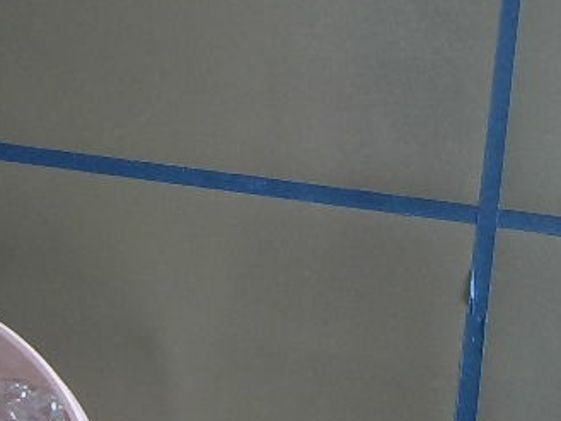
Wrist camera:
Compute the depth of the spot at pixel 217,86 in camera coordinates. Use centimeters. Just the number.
43.9

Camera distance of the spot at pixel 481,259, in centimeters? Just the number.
39.5

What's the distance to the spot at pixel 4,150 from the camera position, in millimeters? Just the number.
439

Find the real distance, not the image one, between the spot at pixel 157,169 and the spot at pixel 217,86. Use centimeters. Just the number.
5.8

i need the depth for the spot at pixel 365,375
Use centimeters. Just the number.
38.4

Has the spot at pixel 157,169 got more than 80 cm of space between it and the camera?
no

